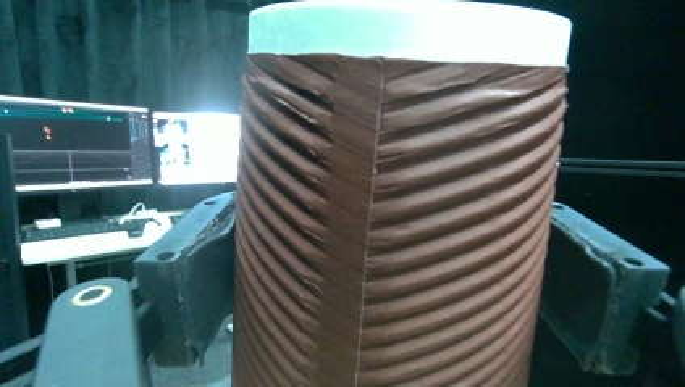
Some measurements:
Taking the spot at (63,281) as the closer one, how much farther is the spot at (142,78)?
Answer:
That's about 0.34 m.
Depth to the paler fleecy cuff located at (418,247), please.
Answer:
I don't see a paler fleecy cuff.
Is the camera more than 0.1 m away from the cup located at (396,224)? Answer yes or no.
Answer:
No
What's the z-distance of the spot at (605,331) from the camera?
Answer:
I'd say 0.07 m.
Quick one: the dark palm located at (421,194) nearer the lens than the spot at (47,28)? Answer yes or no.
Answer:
This image doesn't seem to have a dark palm in it.
